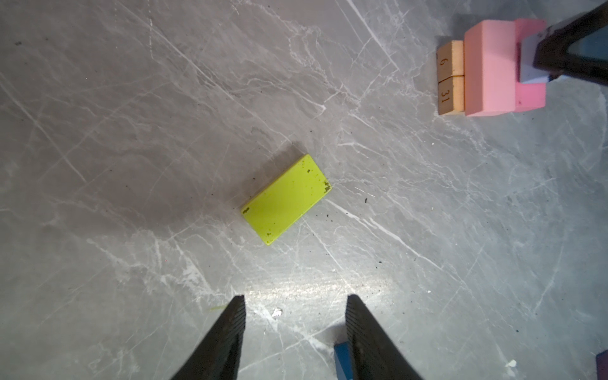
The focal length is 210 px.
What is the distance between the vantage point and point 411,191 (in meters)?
0.182

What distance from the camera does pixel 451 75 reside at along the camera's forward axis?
6.56 inches

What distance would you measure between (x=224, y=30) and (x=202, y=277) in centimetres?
16.5

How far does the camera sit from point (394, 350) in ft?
0.211

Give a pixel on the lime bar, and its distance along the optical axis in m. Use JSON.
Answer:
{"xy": [286, 199], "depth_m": 0.149}

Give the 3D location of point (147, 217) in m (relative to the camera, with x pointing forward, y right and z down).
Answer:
(0.147, -0.103, 0.020)

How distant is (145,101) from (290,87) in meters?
0.099

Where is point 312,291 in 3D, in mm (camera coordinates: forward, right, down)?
(172, 12, 79)

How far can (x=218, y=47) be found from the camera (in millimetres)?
148

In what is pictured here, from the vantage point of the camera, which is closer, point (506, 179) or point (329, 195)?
point (329, 195)

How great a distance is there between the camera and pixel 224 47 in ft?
0.490

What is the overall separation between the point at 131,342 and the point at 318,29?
0.825 ft

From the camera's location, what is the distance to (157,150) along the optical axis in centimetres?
14.6

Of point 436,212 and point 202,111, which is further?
point 436,212

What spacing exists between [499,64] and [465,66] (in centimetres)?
1.9

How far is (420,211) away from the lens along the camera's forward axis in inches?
7.27

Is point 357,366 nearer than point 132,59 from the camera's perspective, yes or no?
Yes

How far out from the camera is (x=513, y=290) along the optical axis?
0.685 feet
